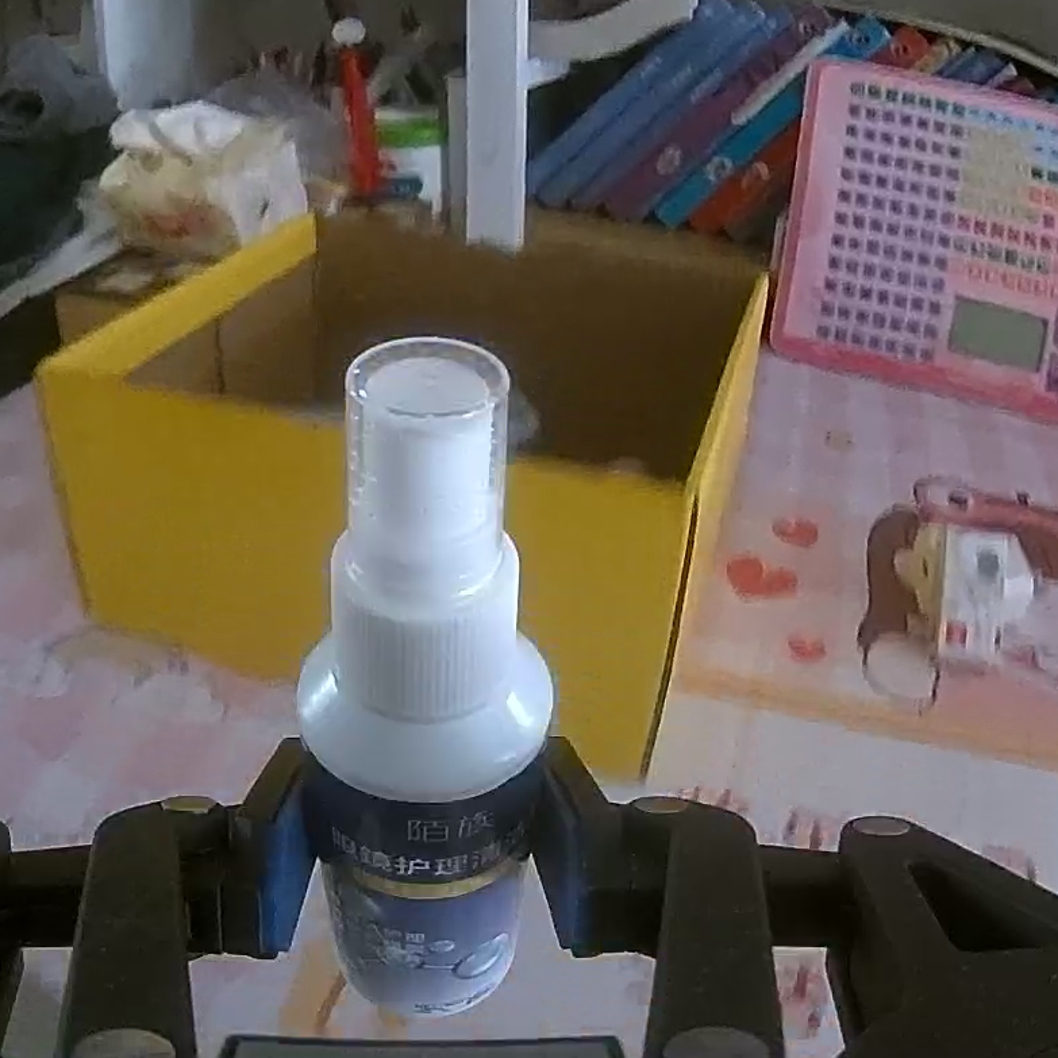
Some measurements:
Q1. With the camera as the reference point, is the white spray bottle closer or farther than the cardboard box located at 199,418?
Options: closer | farther
A1. closer

Q2. To reach the white spray bottle, which way would the cardboard box located at 199,418 need to slide across the image, right or left?
Options: left | right
A2. right

Q3. Quick one: the white spray bottle wider than 0.06 m?
Options: No | Yes
A3. No

Q4. Is the white spray bottle down or up from the cardboard box located at 199,418 as it appears in the image?
Options: up | down
A4. down

